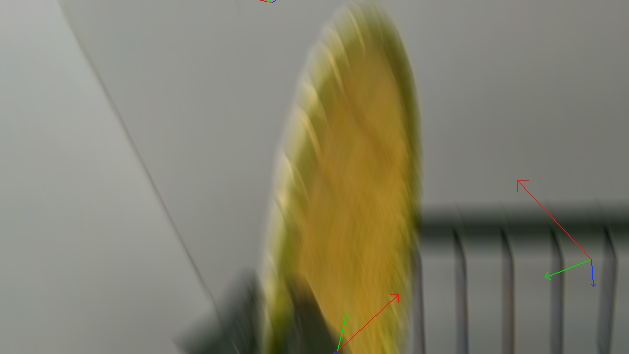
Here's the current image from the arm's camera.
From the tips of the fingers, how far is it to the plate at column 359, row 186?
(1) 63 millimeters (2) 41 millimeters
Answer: (1) 63 millimeters
